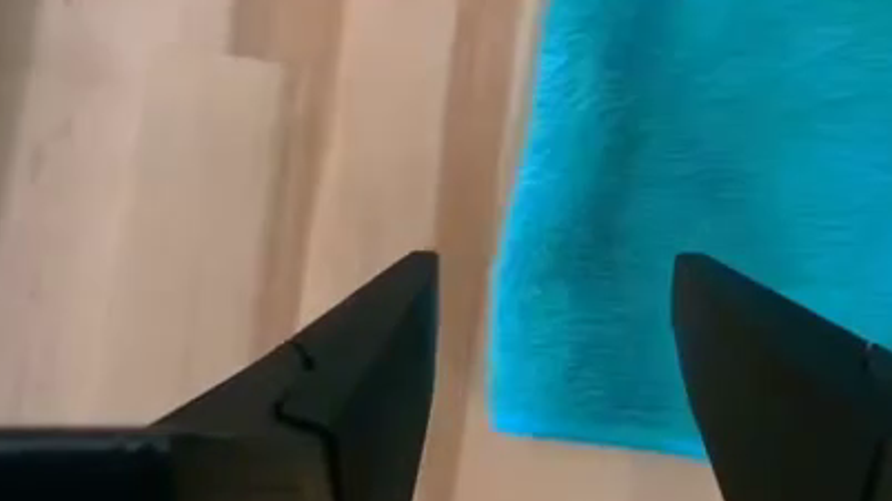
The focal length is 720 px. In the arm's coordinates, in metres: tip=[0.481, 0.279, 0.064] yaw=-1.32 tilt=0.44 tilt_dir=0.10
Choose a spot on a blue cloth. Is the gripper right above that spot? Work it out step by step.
Blue cloth: at (819, 56)
Spot straight below the gripper: (523, 265)
Gap right in the picture: about 0.078 m
Gap up in the picture: about 0.054 m
Picture right, in the arm's axes = (cos(yaw), sin(yaw)) = (cos(-1.32), sin(-1.32)) = (0.248, -0.969)
Picture up, in the arm's axes = (-sin(yaw), cos(yaw)) = (0.969, 0.248)
Move = gap right * picture right + gap up * picture up = 0.078 * (0.248, -0.969) + 0.054 * (0.969, 0.248) = (0.072, -0.062) m
Target = tip + move = (0.481, 0.279) + (0.072, -0.062) = (0.553, 0.217) m
Length of the move = sqrt(0.072^2 + (-0.062)^2) = 0.095 m
Lined up (within 0.02 m)? 0.095 >= 0.02, so no
